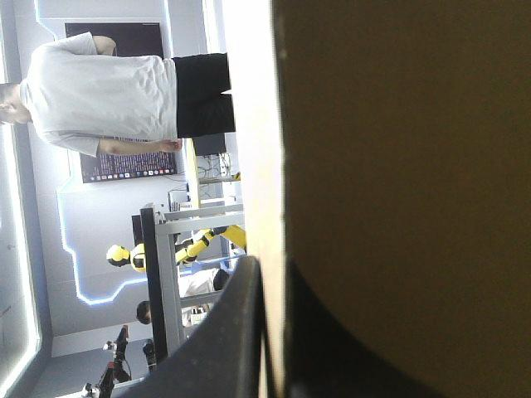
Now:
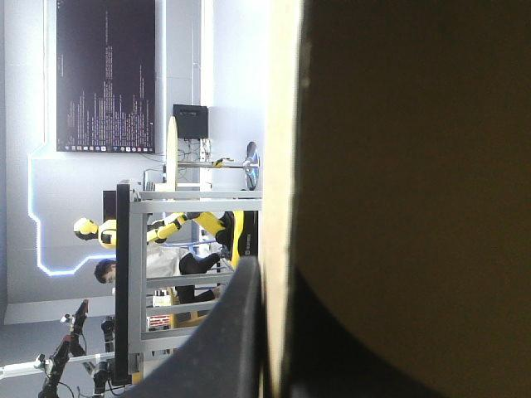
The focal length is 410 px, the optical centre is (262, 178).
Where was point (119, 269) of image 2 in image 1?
[152, 292]
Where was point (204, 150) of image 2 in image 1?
[224, 164]
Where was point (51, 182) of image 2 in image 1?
[81, 213]
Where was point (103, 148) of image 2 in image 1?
[127, 175]
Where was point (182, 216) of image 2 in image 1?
[210, 232]
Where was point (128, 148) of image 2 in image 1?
[150, 172]
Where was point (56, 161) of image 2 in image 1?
[83, 193]
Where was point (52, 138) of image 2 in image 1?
[77, 171]
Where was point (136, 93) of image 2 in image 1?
hidden
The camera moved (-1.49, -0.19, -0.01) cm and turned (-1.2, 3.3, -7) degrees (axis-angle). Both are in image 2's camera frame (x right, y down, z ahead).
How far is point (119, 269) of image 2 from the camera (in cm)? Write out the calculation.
Same point in image 1: (152, 292)
Lens distortion: small
With the camera's turn undone = (152, 292) rotated by (1.2, -3.3, 7) degrees = (114, 269)
Shift in x = 114 − 119 = -5 px, too small to triangulate
Depth ≈ 120.3 cm
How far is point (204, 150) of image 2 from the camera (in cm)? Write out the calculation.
Same point in image 1: (224, 164)
Lens distortion: small
With the camera's turn undone = (224, 164) rotated by (1.2, -3.3, 7) degrees = (203, 149)
Shift in x = 203 − 204 = -1 px, too small to triangulate
Depth ≈ 331.6 cm
